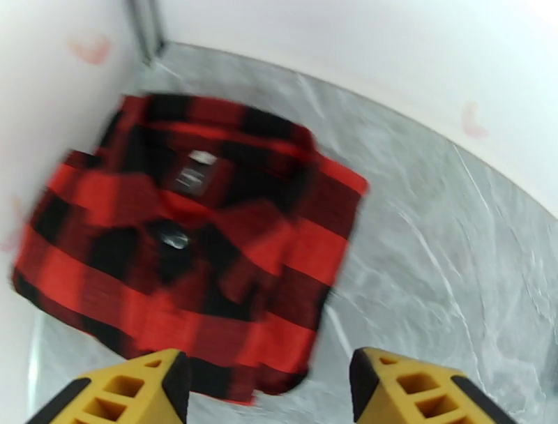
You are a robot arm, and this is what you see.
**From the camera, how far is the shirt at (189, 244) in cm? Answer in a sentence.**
Relative to the camera, the shirt at (189, 244) sits at a depth of 17.9 centimetres.

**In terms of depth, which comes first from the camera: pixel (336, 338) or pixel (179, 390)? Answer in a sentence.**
Comparing pixel (336, 338) with pixel (179, 390), the nearer to the camera is pixel (179, 390).

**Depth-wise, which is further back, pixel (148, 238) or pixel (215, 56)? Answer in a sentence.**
Seen from the camera, of pixel (148, 238) and pixel (215, 56) the further one is pixel (215, 56).

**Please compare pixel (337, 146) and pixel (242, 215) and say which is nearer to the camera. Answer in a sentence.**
Of pixel (242, 215) and pixel (337, 146), the one nearer the lens is pixel (242, 215).

